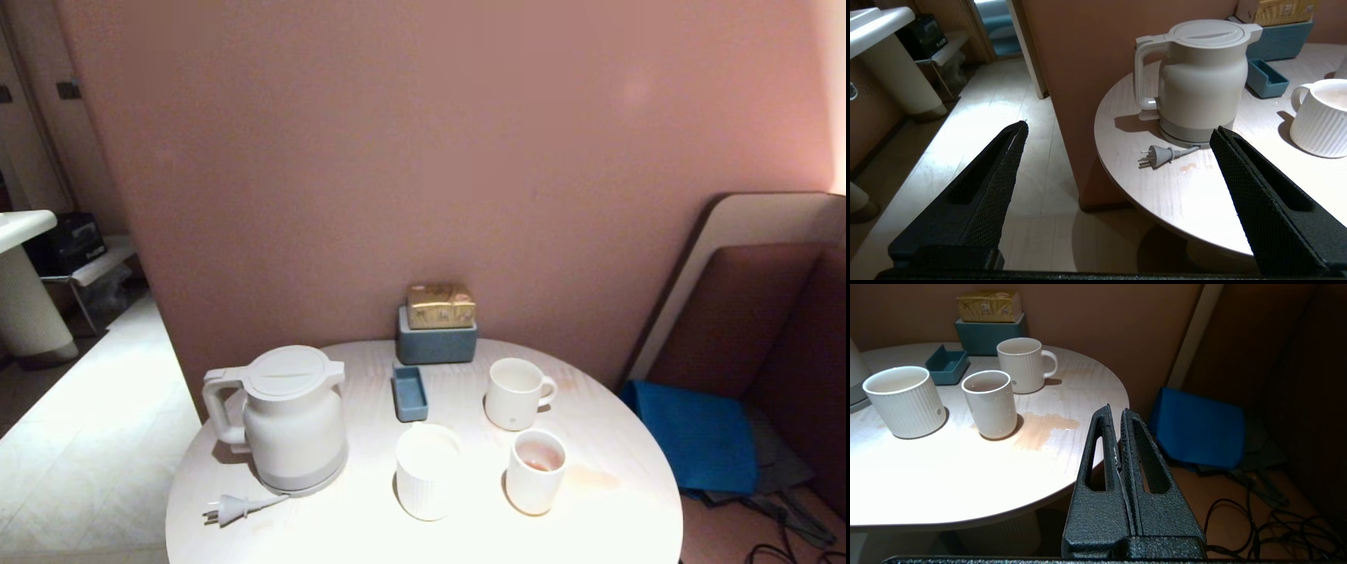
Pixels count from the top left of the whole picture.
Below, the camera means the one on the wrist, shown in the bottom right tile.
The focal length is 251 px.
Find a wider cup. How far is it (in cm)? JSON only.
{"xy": [904, 401], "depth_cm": 39.2}
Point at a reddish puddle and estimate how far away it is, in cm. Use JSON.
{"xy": [1042, 429], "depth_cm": 47.1}
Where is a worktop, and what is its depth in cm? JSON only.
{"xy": [967, 471], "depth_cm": 38.4}
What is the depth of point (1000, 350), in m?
0.537
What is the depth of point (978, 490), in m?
0.355
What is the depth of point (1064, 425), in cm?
48.1
